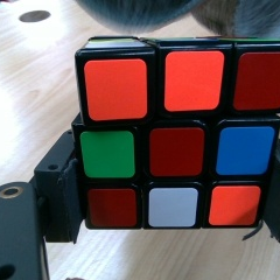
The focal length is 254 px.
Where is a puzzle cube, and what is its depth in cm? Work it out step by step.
Pixel: (181, 137)
Edge pixels: (74, 133), (278, 133)
Apparent span = 278 − 74 = 204 px
Physical span ≈ 6.1 cm
Depth = focal length × physical span ÷ apparent span = 254 × 6.1 ÷ 204 = 7.6 cm
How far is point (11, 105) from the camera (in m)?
0.250
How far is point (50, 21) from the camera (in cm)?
38.7
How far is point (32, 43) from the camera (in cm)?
33.9
